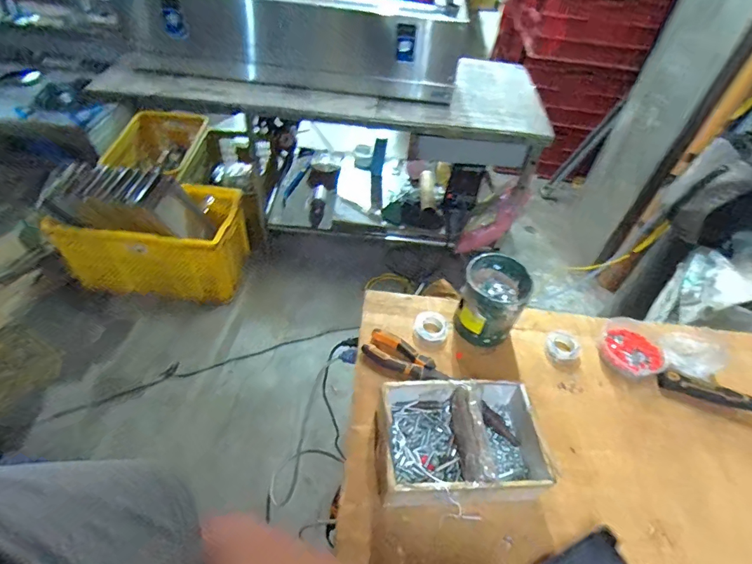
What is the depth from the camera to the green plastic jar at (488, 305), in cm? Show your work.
Opposite edges: (506, 255), (476, 346)
Physical span across the view ≈ 16.8 cm
Apparent span = sqrt((506 - 476)^2 + (346 - 255)^2) = 96 px
Focal length ≈ 430 px
Distance = focal length * physical span / apparent span = 430 * 16.8 / 96 = 75.2 cm
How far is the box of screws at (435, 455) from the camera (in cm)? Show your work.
Opposite edges: (376, 467), (552, 467)
Physical span across the view ≈ 25.0 cm
Apparent span = 552 - 376 = 176 px
Distance = focal length * physical span / apparent span = 430 * 25.0 / 176 = 61.1 cm
